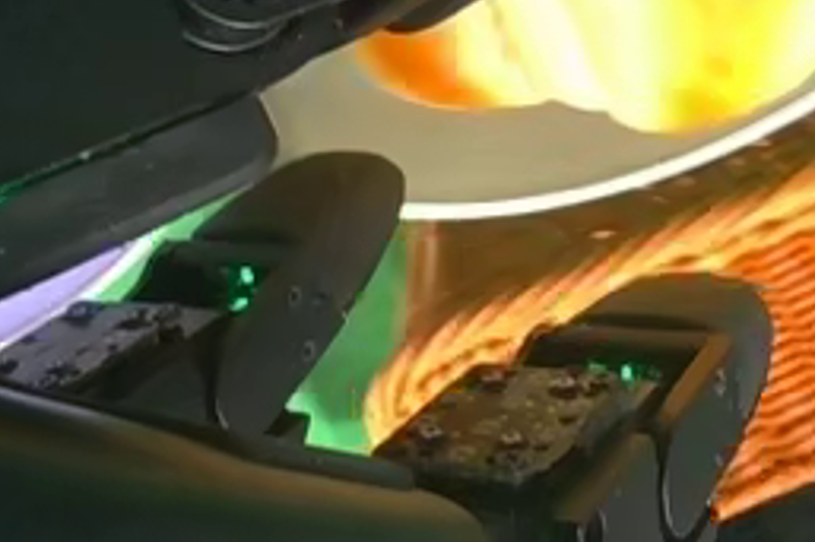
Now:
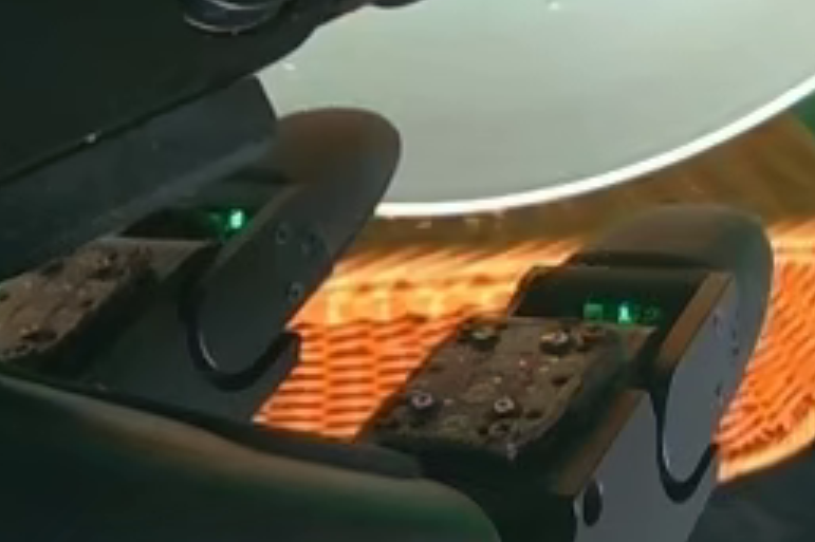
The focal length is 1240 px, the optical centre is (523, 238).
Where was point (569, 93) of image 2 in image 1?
out of view
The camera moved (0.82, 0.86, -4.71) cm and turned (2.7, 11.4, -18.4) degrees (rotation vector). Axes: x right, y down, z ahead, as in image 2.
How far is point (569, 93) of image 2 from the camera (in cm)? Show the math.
Match in image 1: out of view, so can't triangulate
Depth by eye: about 30.9 cm
